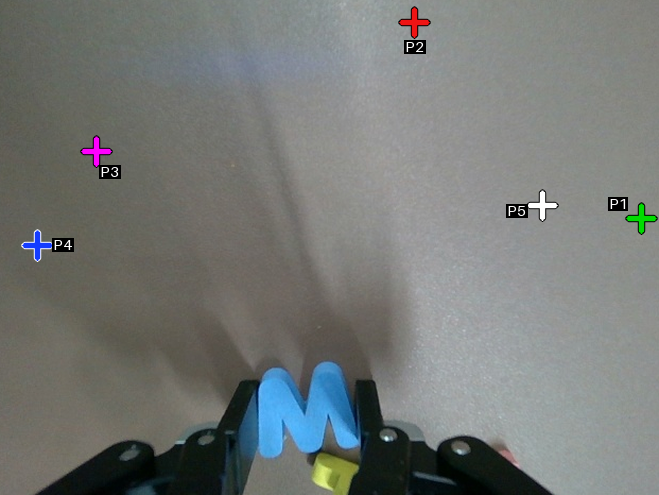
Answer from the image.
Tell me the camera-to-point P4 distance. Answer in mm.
approx. 152 millimeters
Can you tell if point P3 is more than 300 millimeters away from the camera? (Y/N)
N
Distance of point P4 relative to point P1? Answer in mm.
approx. 223 millimeters
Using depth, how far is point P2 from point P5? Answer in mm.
approx. 79 millimeters
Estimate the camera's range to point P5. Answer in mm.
approx. 148 millimeters
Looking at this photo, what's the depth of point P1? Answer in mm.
approx. 148 millimeters
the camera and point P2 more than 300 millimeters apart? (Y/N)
N
